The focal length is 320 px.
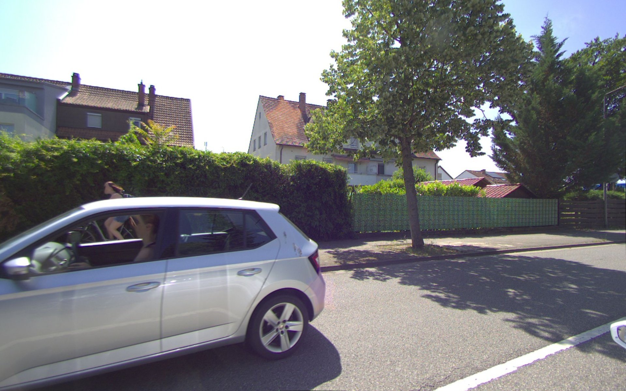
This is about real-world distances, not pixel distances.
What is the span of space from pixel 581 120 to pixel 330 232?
18350mm

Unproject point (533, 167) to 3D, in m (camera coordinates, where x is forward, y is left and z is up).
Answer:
(16.82, -11.44, 1.54)

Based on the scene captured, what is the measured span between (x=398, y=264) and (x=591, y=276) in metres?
3.93

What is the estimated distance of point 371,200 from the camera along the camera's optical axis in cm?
1238

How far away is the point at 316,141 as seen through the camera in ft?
28.6

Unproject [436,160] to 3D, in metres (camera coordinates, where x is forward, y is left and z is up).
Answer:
(39.44, -14.86, 4.46)

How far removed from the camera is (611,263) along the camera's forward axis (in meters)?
8.24

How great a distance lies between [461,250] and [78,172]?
10.4 metres

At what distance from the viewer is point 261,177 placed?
32.9 ft

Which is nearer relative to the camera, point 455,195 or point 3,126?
point 455,195

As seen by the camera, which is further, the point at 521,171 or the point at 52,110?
the point at 52,110

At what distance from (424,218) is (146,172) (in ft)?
35.0

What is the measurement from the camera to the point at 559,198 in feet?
60.8

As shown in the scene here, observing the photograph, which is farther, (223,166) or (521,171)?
(521,171)

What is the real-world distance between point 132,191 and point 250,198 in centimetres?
309

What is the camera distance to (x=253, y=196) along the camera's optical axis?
1005 centimetres

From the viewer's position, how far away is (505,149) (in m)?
17.7

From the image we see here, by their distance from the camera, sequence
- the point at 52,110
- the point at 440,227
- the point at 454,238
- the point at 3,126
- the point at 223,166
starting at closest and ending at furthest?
the point at 223,166
the point at 454,238
the point at 440,227
the point at 3,126
the point at 52,110

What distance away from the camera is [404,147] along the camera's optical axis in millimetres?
9480

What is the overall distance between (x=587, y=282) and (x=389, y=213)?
7.05 metres

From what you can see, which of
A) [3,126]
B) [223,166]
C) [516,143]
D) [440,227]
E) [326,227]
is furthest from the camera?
[3,126]

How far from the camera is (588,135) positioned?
15072 millimetres

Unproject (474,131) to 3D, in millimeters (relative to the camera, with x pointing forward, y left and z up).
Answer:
(10058, -4972, 1994)
